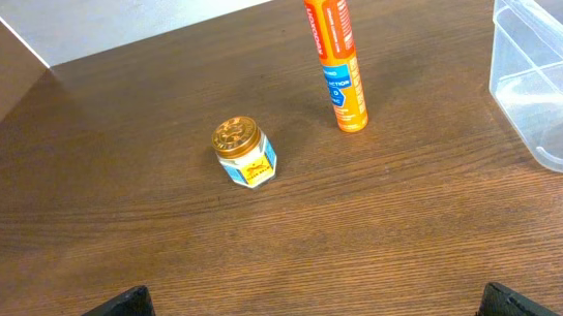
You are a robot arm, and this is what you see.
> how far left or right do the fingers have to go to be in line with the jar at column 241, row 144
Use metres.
0.061m left, roughly.
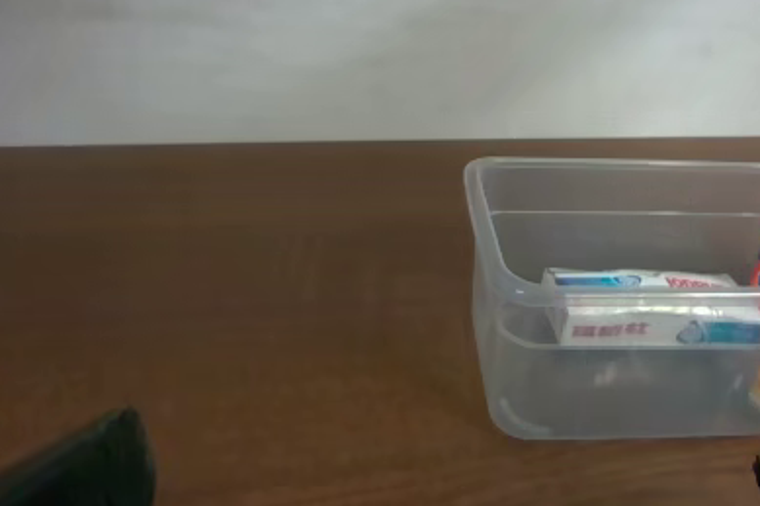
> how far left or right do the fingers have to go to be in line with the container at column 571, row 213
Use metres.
0.066m right, roughly.
